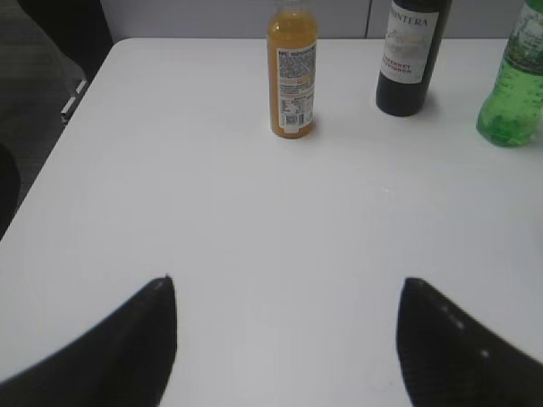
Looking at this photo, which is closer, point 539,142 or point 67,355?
point 67,355

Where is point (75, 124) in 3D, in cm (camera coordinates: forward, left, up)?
(54.0, 23.9, 9.6)

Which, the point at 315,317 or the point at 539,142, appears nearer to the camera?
the point at 315,317

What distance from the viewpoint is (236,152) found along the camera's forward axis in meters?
0.51

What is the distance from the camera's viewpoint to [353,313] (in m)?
0.37

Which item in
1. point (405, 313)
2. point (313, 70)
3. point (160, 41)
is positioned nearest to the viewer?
point (405, 313)

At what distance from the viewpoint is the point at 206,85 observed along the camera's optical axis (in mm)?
596

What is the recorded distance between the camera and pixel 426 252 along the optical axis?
1.348 feet

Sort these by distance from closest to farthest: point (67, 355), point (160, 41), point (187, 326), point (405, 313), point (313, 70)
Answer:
1. point (67, 355)
2. point (405, 313)
3. point (187, 326)
4. point (313, 70)
5. point (160, 41)

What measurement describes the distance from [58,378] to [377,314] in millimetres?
331

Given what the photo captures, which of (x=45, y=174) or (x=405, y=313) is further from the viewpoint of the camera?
(x=45, y=174)

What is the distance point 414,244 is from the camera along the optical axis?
1.368 feet

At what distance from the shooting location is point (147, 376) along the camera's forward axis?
9.9 cm

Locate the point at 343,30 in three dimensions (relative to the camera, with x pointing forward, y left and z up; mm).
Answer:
(655, -107, 259)

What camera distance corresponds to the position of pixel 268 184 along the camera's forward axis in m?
0.47

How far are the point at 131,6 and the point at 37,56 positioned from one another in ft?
4.98

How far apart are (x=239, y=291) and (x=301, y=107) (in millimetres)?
216

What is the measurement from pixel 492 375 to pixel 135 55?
0.67m

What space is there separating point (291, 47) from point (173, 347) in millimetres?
372

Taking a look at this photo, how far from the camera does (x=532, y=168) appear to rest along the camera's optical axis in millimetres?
478

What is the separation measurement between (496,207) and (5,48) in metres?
2.15

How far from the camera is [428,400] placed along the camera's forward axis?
3.91 inches

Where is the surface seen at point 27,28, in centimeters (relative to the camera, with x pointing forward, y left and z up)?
(205.6, 113.4, 81.5)
